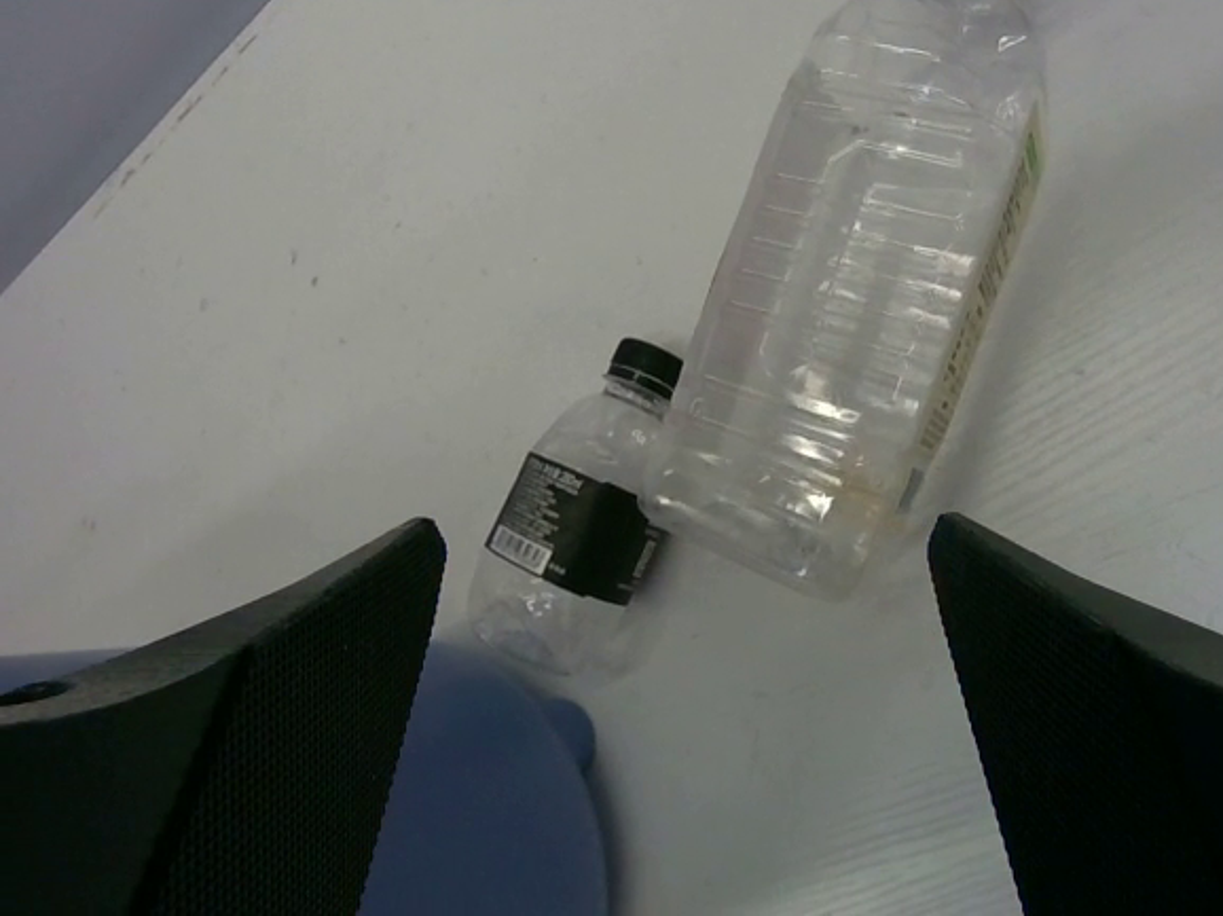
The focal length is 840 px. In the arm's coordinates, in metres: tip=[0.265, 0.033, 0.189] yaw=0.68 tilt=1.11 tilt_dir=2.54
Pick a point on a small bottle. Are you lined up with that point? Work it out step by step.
Small bottle: at (572, 544)
Spot straight below the gripper: (877, 532)
Offset right in the image ≈ -0.119 m
Offset up in the image ≈ -0.004 m
Image right, in the arm's axes = (cos(yaw), sin(yaw)) = (cos(0.68), sin(0.68)) = (0.778, 0.629)
Image up, in the arm's axes = (-sin(yaw), cos(yaw)) = (-0.629, 0.778)
Move = offset right * image right + offset up * image up = -0.119 * (0.778, 0.629) + (-0.004) * (-0.629, 0.778) = (-0.090, -0.078) m
Target = tip + move = (0.265, 0.033) + (-0.090, -0.078) = (0.175, -0.045) m
Length of the move = sqrt((-0.090)^2 + (-0.078)^2) = 0.119 m
Lined up (within 0.02 m)? 0.119 >= 0.02, so no
